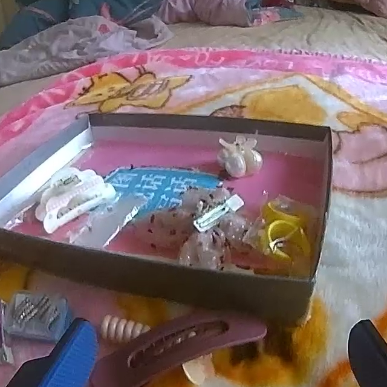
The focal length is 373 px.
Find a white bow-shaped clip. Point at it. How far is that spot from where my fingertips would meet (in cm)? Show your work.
Where the fingertips would meet: pixel (224, 330), depth ≈ 12.9 cm
White bow-shaped clip: pixel (239, 155), depth ≈ 35.6 cm
Ahead = object depth − fingertip depth = 35.6 − 12.9 = 22.7 cm
Right of the fingertips ≈ 1.6 cm
Down from the fingertips ≈ -10.7 cm
Distance = √(ahead² + right² + down²) = √(22.7² + 1.6² + (-10.7)²) = 25.1 cm
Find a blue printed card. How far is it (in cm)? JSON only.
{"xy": [159, 187], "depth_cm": 35.4}
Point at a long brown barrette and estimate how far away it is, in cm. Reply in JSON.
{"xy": [180, 354], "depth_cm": 19.8}
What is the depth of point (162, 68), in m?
0.681
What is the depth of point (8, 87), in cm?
85.3
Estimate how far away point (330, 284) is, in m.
0.259
